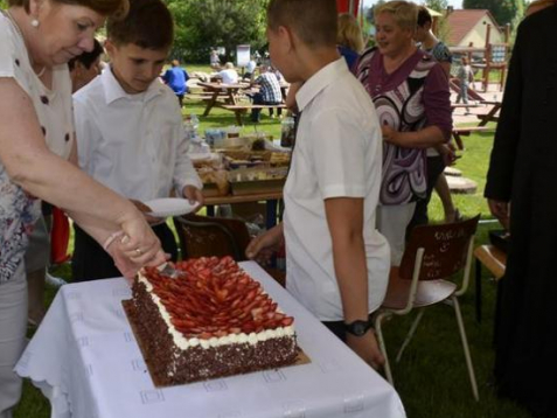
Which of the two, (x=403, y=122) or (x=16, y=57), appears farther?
(x=403, y=122)

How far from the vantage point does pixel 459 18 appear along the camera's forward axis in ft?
180

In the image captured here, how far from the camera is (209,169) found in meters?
3.80

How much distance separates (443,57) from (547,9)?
3.76 metres

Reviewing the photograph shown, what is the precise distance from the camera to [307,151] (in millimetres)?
1809

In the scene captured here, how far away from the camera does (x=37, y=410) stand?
9.96ft

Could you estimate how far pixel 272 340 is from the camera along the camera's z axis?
145 cm

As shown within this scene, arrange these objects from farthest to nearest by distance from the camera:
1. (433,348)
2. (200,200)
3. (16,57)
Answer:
(433,348), (200,200), (16,57)

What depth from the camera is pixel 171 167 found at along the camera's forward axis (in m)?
2.79

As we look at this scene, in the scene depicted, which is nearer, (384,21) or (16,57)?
(16,57)

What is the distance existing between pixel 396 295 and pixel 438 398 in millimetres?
597

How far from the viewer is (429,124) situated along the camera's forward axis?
3.87 meters

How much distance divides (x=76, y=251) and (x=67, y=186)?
1431 millimetres

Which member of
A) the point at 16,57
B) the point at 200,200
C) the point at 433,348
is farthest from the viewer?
the point at 433,348

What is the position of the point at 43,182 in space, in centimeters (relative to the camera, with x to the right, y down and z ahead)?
(-51, -6, 138)

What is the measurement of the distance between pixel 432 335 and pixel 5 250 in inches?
117

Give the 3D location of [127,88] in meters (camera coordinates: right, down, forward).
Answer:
(-0.61, -0.49, 2.58)

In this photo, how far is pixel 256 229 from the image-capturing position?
482cm

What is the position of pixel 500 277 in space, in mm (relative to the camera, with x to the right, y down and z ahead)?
(1183, 364, 3433)

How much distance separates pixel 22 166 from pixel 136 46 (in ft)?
3.79

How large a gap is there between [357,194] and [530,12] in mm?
2460

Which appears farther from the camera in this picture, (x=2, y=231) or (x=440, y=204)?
(x=440, y=204)

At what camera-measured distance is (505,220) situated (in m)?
3.37
